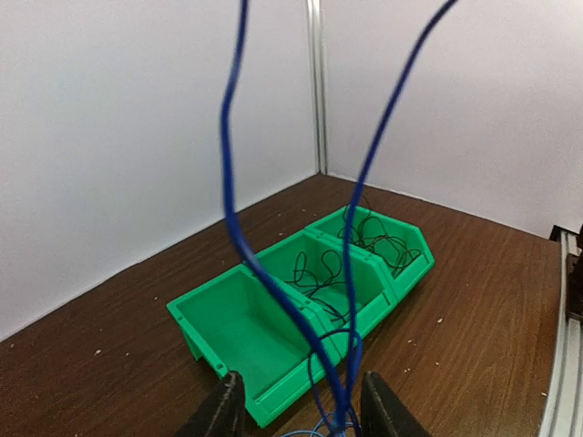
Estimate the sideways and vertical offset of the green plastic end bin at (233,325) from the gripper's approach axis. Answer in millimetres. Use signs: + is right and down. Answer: [-96, 209]
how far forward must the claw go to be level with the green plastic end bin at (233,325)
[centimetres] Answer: 25.5
